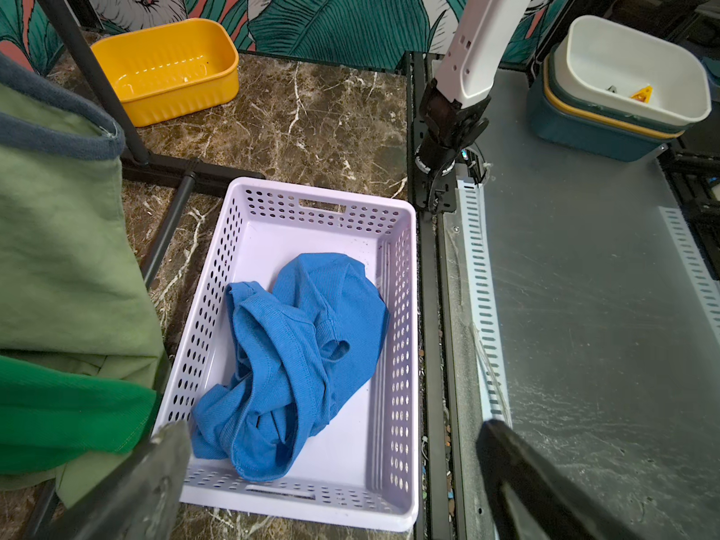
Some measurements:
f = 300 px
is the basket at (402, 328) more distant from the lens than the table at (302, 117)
No
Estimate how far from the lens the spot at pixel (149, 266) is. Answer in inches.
15.6 inches
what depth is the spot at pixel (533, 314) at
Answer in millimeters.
484 millimeters
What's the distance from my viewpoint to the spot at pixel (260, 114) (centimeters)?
56.4 centimeters
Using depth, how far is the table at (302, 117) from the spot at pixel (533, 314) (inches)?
20.2 inches
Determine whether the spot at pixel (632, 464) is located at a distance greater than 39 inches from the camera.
No
